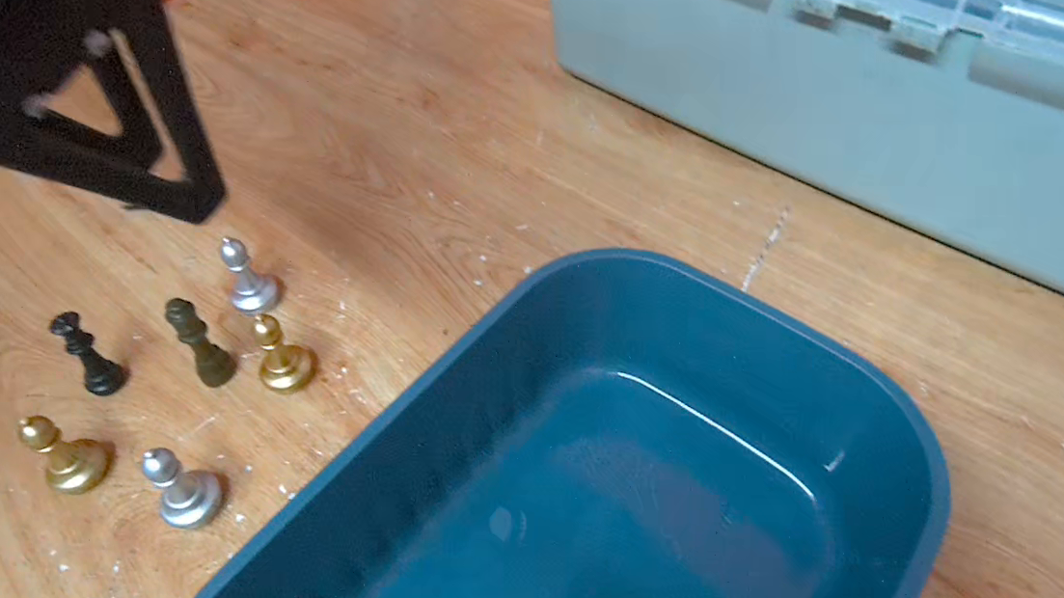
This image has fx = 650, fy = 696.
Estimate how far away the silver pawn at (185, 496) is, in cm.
28.1
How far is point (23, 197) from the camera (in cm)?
42.7
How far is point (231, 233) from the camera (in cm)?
39.6
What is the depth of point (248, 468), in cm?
30.2
